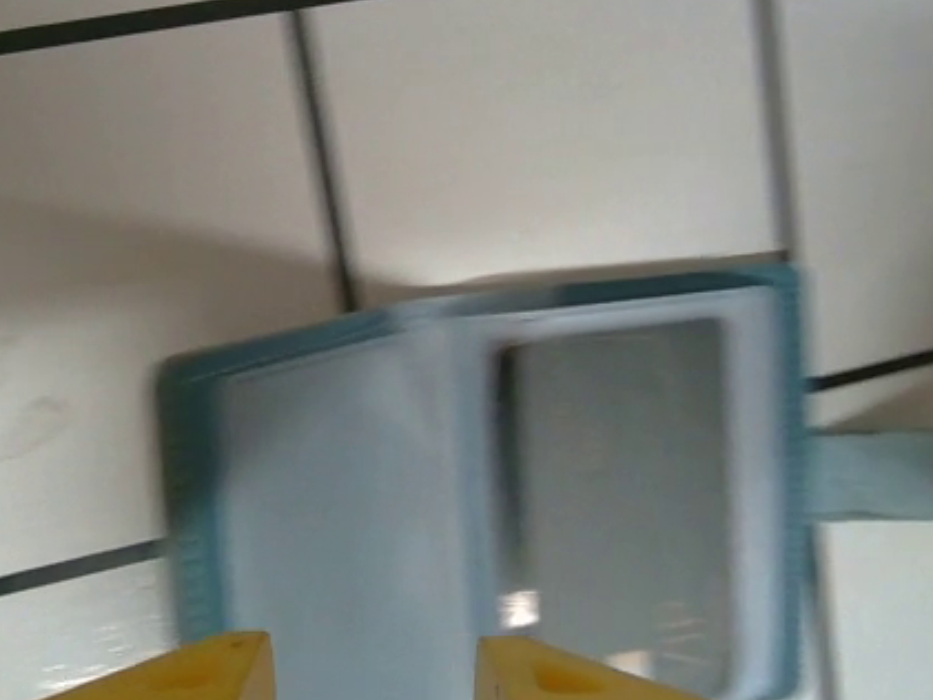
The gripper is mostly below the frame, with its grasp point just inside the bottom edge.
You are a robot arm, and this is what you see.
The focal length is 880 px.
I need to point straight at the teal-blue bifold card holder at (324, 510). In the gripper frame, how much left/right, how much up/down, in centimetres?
left by 0.9 centimetres, down by 2.6 centimetres
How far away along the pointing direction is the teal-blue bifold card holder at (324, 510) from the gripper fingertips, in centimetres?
~6.5 centimetres
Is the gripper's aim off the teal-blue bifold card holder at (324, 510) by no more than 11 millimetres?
no
